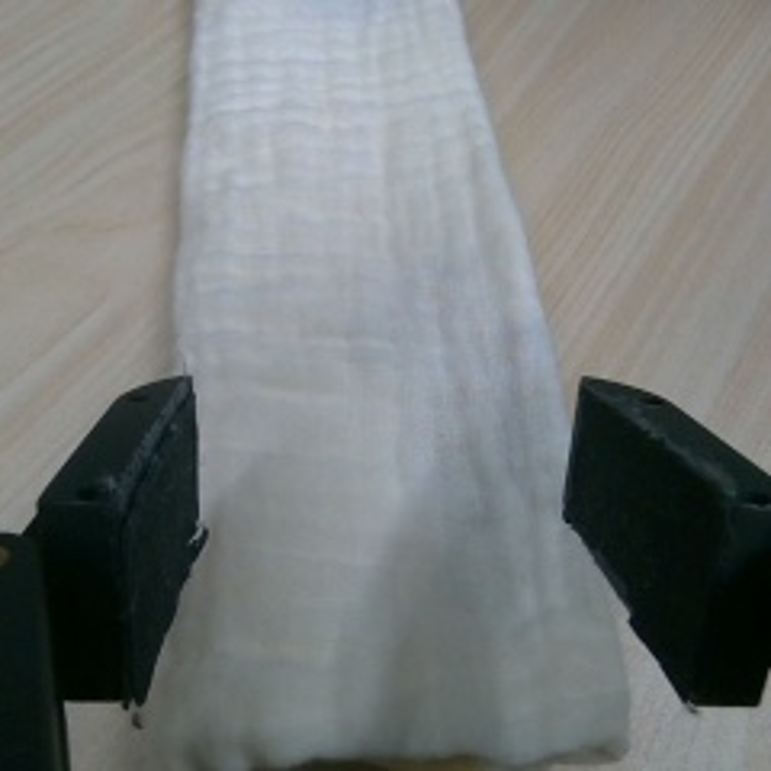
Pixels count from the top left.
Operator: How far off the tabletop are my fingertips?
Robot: 2.9 centimeters
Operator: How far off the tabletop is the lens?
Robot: 13.2 centimeters
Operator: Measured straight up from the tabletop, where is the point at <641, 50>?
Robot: 0.0 centimeters
